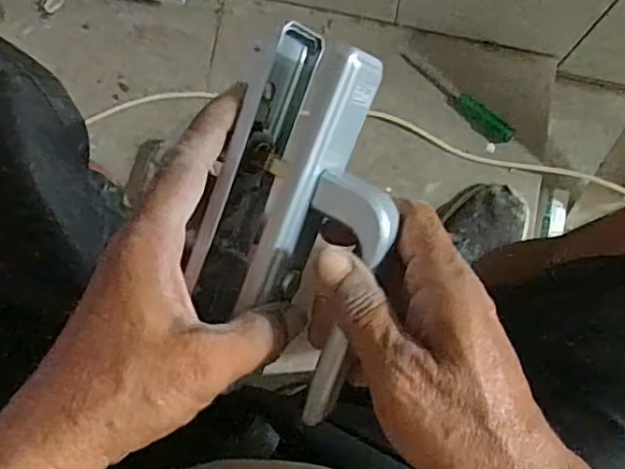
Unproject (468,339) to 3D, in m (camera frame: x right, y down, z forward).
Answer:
(0.062, 0.042, 0.249)

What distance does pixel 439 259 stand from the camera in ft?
0.883

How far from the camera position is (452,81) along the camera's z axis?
0.893 m

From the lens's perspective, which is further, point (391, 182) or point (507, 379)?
point (391, 182)

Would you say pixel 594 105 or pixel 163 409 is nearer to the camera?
pixel 163 409

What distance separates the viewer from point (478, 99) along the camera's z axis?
886 millimetres

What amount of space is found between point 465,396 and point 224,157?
15.5cm

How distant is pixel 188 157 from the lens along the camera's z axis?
0.287 meters

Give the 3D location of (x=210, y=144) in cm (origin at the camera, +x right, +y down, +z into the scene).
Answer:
(-4.7, -4.1, 29.3)

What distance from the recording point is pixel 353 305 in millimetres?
268

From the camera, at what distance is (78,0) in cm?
94.0

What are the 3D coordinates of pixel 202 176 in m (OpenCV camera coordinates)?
(-0.050, -0.027, 0.293)

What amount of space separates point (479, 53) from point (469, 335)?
707 mm

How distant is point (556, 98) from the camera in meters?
0.924

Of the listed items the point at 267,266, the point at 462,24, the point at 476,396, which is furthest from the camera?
the point at 462,24

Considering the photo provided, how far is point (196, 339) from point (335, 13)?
2.423 feet

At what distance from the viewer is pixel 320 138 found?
283 mm

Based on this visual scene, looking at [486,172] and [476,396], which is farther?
[486,172]

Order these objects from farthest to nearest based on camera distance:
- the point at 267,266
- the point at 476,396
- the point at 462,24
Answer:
the point at 462,24 → the point at 267,266 → the point at 476,396

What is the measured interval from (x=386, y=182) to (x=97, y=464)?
0.667 meters

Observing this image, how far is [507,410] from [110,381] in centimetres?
15.8

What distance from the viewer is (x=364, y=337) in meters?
0.262

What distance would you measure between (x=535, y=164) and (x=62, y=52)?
700 mm
